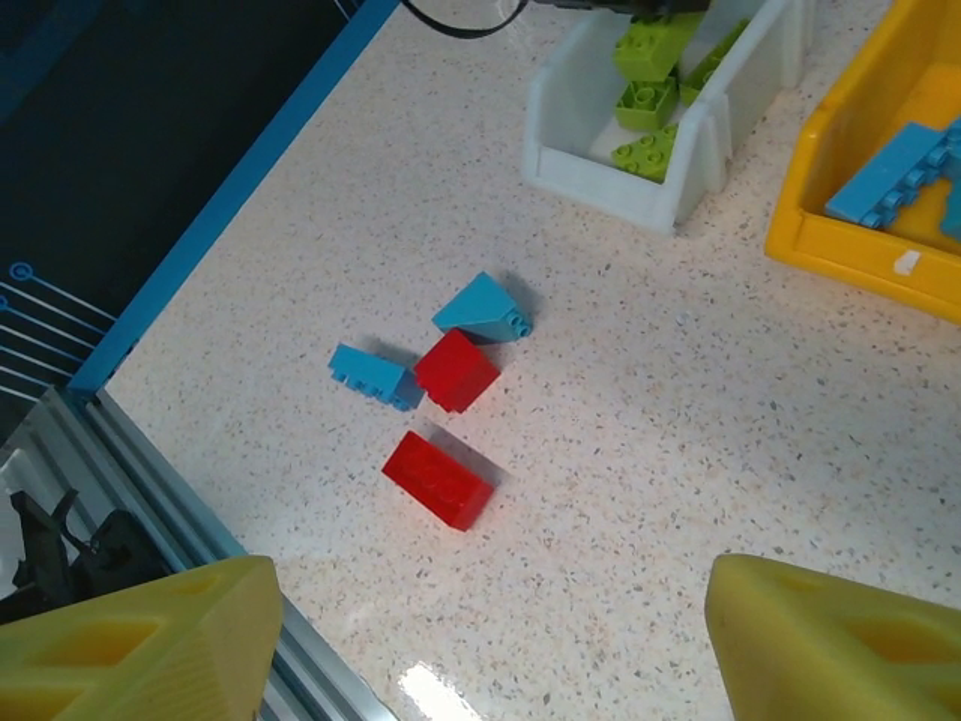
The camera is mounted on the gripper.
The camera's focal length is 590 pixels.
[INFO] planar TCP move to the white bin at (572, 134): 6.0 cm right, 3.6 cm up
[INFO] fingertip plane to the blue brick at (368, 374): 28.1 cm
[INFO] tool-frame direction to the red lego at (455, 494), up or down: down
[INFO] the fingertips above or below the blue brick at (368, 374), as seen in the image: below
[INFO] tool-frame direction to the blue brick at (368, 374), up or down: down
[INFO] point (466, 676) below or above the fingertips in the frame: below
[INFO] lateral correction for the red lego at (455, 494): left
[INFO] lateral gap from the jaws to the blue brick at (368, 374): 7.9 cm left
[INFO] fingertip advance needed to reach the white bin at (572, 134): 37.2 cm
